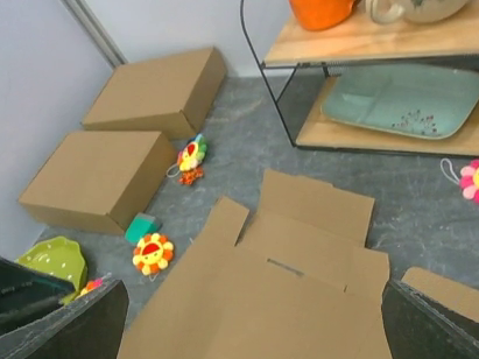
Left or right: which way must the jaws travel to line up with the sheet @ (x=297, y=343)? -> right
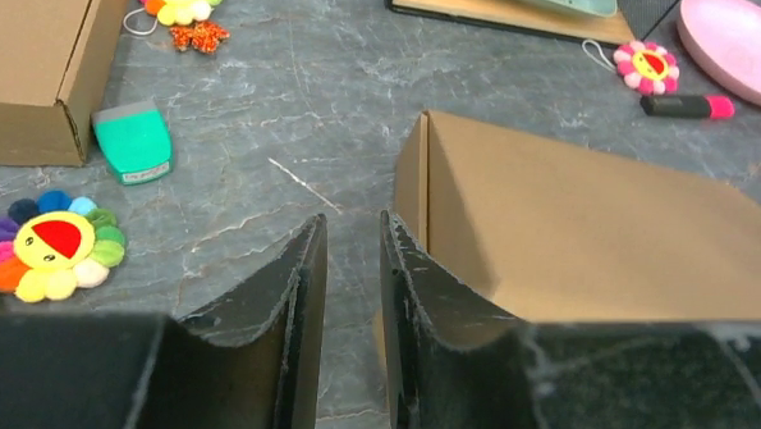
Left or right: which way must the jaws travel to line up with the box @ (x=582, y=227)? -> right
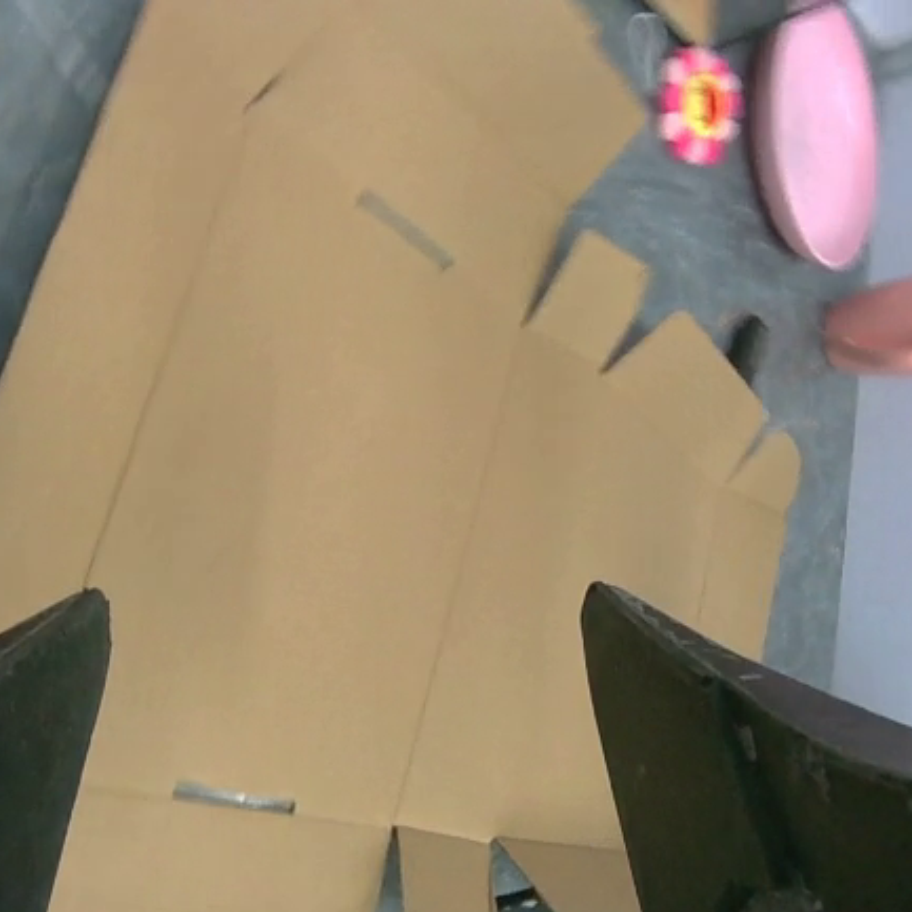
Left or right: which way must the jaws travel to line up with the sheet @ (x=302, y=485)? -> left
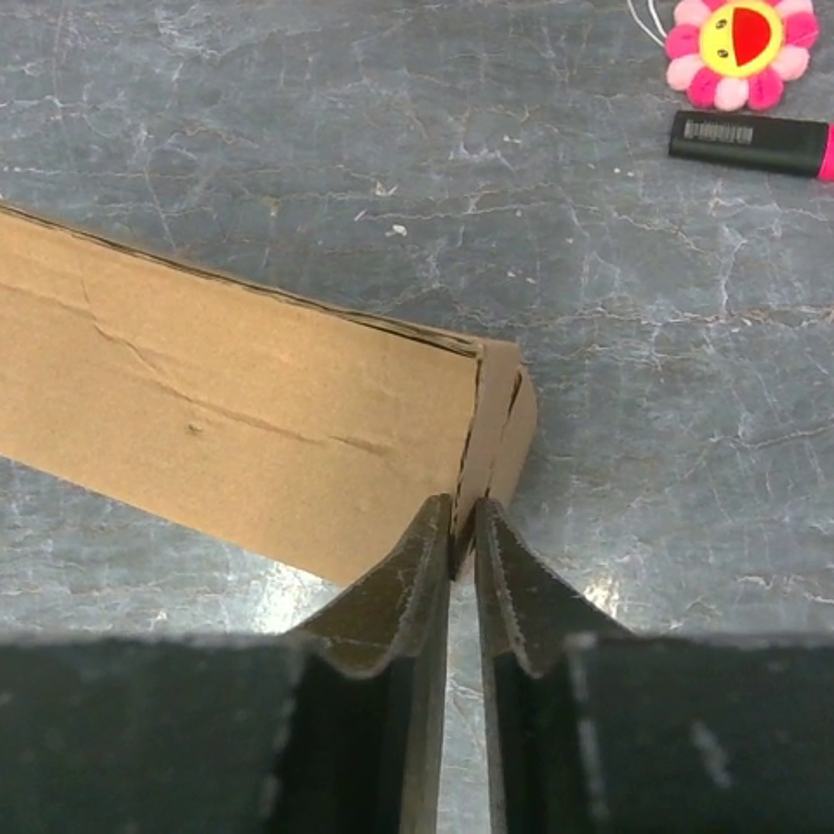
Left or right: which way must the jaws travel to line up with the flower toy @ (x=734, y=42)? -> right
